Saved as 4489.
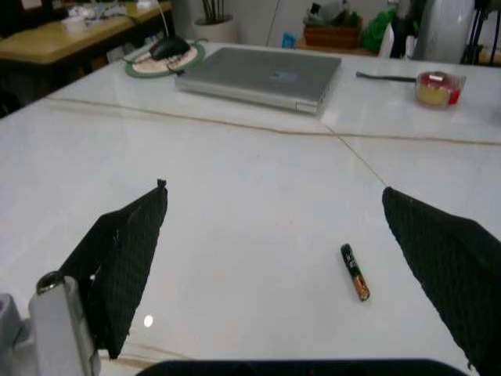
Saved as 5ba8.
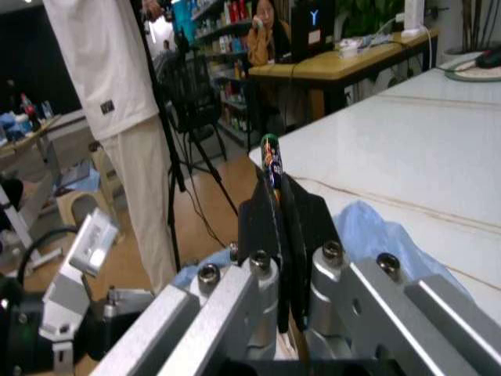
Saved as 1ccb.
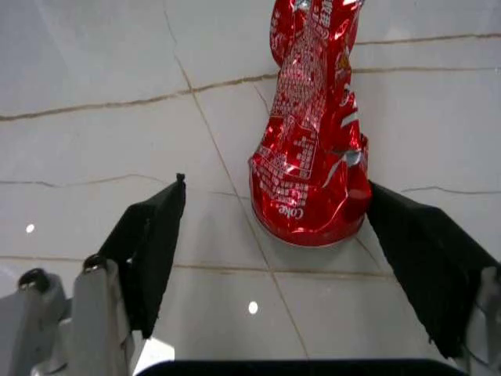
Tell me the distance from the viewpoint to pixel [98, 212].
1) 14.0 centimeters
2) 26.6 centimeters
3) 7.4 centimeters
1)

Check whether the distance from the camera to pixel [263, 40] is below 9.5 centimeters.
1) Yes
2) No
2)

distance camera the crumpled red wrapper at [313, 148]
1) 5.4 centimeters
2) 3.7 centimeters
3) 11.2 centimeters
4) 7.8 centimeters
3)

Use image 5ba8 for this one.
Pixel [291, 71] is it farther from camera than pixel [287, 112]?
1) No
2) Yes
1)

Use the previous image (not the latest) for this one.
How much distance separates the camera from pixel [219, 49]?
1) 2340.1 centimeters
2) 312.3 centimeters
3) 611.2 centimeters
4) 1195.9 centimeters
2)

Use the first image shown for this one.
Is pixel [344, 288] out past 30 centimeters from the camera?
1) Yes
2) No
2)

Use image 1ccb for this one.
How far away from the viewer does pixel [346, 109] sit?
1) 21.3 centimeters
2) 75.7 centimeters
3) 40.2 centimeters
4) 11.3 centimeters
4)

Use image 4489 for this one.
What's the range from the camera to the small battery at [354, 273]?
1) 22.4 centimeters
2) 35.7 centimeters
1)

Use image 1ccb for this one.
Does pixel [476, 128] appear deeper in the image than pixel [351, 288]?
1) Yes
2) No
1)

